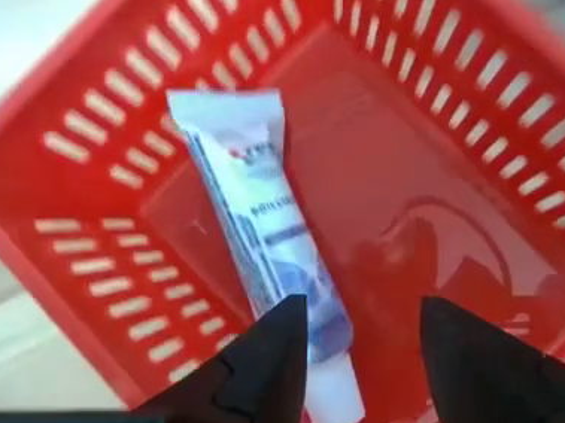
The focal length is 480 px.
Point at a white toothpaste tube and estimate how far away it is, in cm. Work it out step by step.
Pixel: (267, 233)
Edges: (219, 91), (358, 422)
Span in pixels = √((358 − 219)² + (422 − 91)²) = 359 px
Physical span ≈ 10.0 cm
Depth = focal length × physical span ÷ span in pixels = 480 × 10.0 ÷ 359 = 13.4 cm
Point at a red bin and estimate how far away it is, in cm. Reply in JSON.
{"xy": [8, 160], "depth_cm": 11.3}
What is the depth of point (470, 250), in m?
0.147
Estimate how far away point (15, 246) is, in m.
0.104
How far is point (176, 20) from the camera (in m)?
0.120
